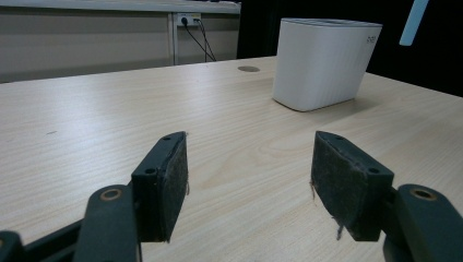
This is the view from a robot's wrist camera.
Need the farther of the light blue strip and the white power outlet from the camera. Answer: white power outlet
